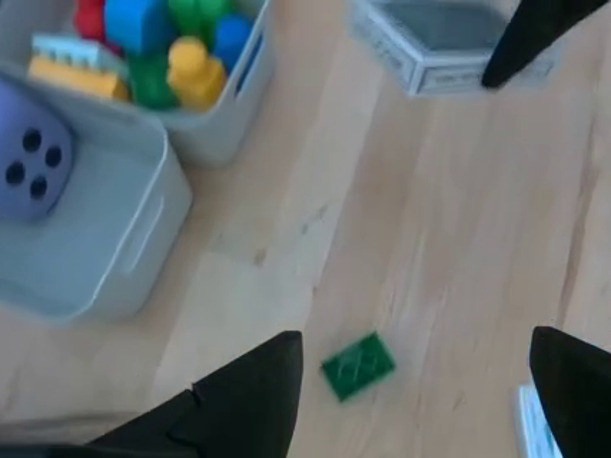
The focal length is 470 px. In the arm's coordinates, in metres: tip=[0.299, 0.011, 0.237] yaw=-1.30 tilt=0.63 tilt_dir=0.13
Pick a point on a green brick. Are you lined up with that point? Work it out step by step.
Green brick: pixel (358, 364)
Going straight down, the gripper lands at: (354, 375)
Gap right in the image ≈ 0.003 m
Gap up in the image ≈ 0.007 m
Image right, in the arm's axes = (cos(yaw), sin(yaw)) = (cos(-1.30), sin(-1.30)) = (0.267, -0.964)
Image up, in the arm's axes = (-sin(yaw), cos(yaw)) = (0.964, 0.267)
Move = gap right × image right + gap up × image up = 0.003 × (0.267, -0.964) + 0.007 × (0.964, 0.267) = (0.008, -0.001) m
New position = tip + move = (0.299, 0.011) + (0.008, -0.001) = (0.307, 0.010) m
Length of the move = √(0.008² + (-0.001)²) = 0.008 m
Lined up (within 0.02 m)? 0.008 < 0.02, so yes
